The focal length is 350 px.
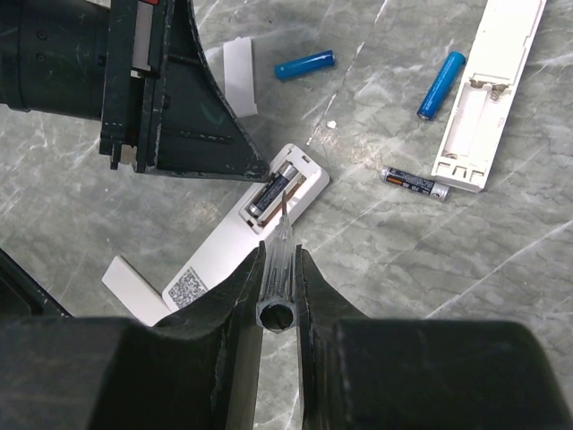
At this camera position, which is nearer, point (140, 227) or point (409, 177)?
point (409, 177)

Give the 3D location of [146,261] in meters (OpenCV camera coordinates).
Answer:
(-0.123, 0.040, 0.294)

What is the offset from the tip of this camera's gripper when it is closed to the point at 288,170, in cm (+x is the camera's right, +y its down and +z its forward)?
(0.2, -4.7, 8.5)

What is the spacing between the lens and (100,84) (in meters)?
0.166

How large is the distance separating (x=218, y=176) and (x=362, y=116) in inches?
4.15

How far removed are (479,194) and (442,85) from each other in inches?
2.80

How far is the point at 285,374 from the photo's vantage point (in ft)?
0.816

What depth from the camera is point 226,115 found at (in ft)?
0.681

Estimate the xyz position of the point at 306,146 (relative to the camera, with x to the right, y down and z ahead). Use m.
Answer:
(0.010, -0.048, 0.253)

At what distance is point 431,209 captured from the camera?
0.732ft

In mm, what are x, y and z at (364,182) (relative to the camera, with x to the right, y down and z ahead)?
(48, -21, 238)

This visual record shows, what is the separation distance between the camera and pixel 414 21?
233mm

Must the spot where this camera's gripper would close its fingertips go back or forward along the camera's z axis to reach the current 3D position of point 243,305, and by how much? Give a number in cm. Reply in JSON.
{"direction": "back", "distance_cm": 6.3}

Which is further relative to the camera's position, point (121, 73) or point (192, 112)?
point (192, 112)

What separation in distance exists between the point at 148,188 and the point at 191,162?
0.114m

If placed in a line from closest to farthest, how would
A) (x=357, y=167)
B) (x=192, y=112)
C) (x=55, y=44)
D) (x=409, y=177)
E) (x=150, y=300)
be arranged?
(x=55, y=44), (x=192, y=112), (x=409, y=177), (x=357, y=167), (x=150, y=300)

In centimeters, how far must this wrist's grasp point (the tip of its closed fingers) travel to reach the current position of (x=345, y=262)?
10.0

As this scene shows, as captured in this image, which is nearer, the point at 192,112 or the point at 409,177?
the point at 192,112

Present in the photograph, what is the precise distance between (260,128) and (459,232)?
0.512 ft

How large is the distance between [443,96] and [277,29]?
5.26 inches

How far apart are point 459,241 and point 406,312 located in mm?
56

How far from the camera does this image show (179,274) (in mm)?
259

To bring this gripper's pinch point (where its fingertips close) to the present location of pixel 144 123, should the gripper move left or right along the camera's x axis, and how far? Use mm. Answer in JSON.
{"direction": "left", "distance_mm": 68}

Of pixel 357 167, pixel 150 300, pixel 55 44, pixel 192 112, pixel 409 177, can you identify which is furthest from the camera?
pixel 150 300

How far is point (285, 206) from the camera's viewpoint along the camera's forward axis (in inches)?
8.69

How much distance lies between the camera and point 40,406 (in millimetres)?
30

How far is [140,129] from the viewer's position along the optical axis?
174mm
